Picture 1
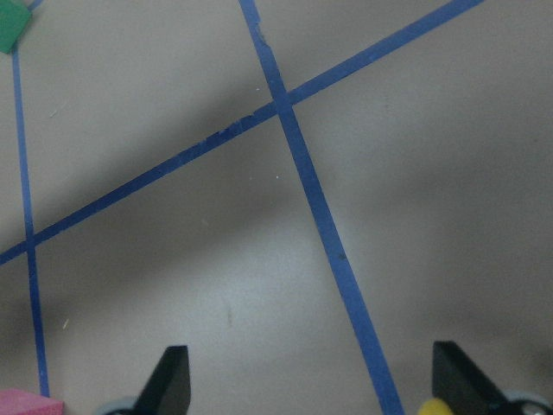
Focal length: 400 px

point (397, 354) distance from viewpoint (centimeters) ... 19.2
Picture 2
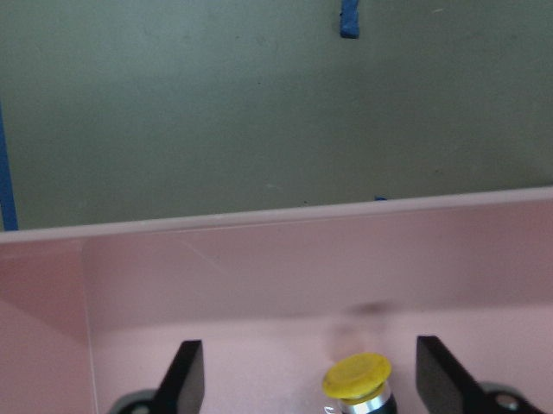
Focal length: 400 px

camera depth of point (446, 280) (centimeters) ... 22.8
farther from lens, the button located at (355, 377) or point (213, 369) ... point (213, 369)
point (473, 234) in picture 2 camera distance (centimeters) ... 22.6
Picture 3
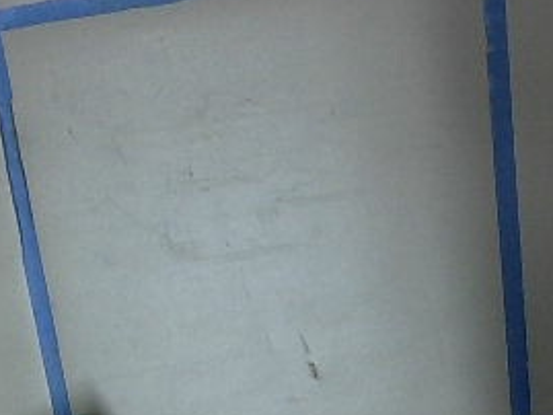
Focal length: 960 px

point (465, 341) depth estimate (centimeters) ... 47.6
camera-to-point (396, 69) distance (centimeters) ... 45.6
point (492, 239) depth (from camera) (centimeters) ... 46.5
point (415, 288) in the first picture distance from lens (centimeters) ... 19.4
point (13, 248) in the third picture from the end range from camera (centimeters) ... 33.3
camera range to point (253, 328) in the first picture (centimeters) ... 22.6
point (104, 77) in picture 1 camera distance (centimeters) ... 32.3
